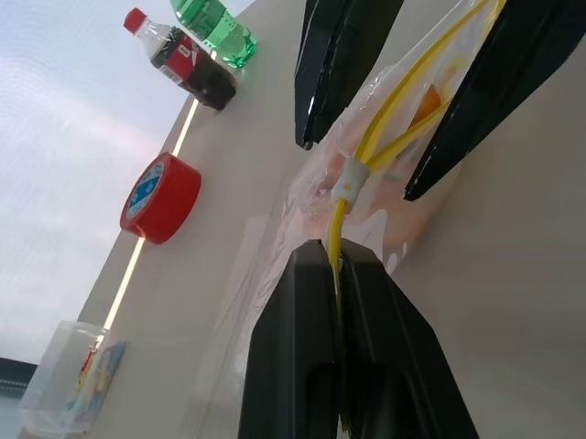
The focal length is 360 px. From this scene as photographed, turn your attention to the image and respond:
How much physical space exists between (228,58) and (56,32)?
40.7 cm

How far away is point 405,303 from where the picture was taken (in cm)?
6.8

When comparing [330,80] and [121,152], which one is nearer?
[330,80]

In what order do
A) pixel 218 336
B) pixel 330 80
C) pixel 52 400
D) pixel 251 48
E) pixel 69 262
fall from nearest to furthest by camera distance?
pixel 330 80 < pixel 218 336 < pixel 52 400 < pixel 251 48 < pixel 69 262

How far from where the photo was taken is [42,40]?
0.67 meters

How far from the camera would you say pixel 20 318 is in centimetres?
63.8

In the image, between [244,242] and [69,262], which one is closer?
[244,242]

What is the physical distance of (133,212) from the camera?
1.398ft

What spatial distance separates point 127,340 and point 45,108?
537 millimetres

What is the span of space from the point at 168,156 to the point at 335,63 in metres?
0.39

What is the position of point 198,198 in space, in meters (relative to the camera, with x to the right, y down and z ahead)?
(-0.110, -0.027, 0.424)

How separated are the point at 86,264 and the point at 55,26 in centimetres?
46.3

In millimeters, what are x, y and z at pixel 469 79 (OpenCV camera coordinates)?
(37, -30, 75)

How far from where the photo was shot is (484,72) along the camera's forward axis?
72 mm

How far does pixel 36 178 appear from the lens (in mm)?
658

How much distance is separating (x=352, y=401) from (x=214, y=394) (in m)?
0.20

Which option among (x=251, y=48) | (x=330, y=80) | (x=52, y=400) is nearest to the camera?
(x=330, y=80)

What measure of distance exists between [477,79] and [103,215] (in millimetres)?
773

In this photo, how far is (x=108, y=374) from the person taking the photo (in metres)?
0.35

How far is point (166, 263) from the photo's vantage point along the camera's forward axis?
398 millimetres

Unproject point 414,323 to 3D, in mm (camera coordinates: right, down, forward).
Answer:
(22, 18, 65)

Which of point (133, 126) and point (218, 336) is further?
point (133, 126)

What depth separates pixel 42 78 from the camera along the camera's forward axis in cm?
66.7
